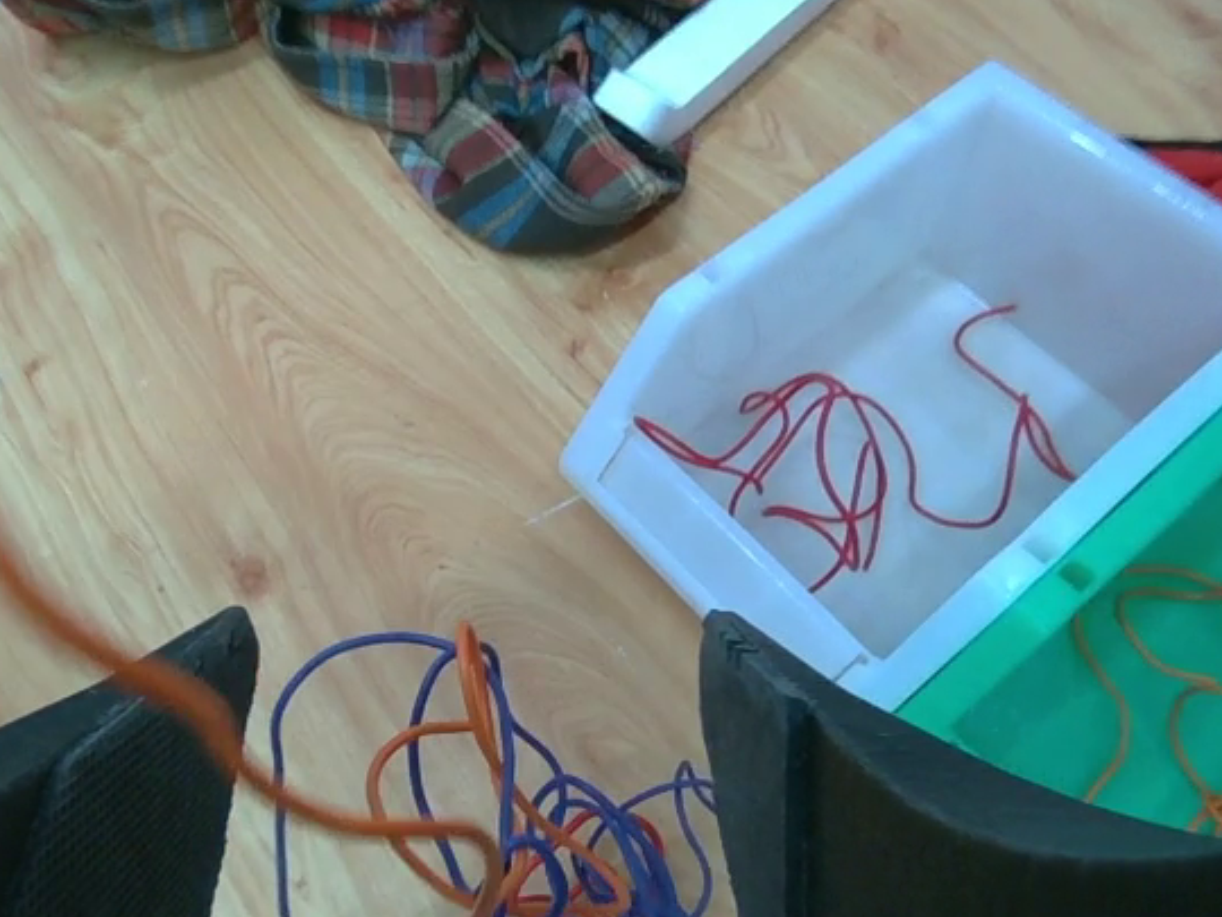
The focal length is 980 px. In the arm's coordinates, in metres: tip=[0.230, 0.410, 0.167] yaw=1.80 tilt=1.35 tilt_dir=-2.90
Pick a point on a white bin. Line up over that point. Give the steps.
White bin: pixel (711, 311)
Where the gripper would land: (526, 815)
Error right in the picture ≈ 0.056 m
Error up in the picture ≈ 0.125 m
Picture right, in the arm's axes = (cos(yaw), sin(yaw)) = (cos(1.80), sin(1.80)) = (-0.227, 0.974)
Picture up, in the arm's axes = (-sin(yaw), cos(yaw)) = (-0.974, -0.227)
Move = error right × picture right + error up × picture up = 0.056 × (-0.227, 0.974) + 0.125 × (-0.974, -0.227) = (-0.134, 0.026) m
New position = tip + move = (0.230, 0.410) + (-0.134, 0.026) = (0.096, 0.436) m
Distance to move = √((-0.134)² + 0.026²) = 0.136 m
Lined up to begin with (within 0.02 m)? 0.136 ≥ 0.02, so no
